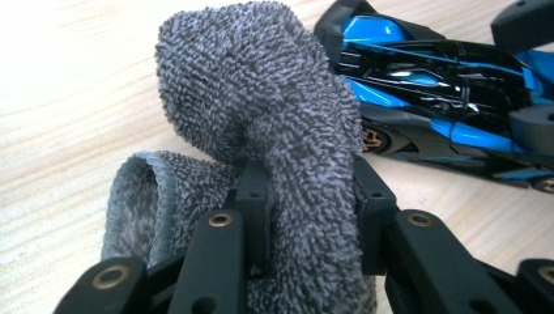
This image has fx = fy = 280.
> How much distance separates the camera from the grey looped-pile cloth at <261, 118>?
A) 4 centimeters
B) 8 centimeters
B) 8 centimeters
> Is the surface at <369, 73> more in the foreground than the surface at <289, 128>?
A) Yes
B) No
B) No
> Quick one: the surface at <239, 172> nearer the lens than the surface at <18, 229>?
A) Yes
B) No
A) Yes
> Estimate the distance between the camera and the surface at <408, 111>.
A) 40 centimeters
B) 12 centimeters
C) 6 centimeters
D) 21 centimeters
B) 12 centimeters
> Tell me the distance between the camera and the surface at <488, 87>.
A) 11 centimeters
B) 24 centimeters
A) 11 centimeters
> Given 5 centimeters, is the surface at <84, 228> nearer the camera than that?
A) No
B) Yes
A) No
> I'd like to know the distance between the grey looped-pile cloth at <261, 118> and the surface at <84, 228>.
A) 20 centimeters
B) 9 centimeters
B) 9 centimeters
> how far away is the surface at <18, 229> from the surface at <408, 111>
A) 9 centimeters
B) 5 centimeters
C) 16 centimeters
C) 16 centimeters
